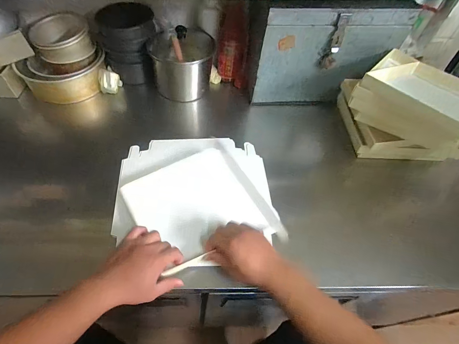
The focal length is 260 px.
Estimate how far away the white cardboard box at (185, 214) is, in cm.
57.9
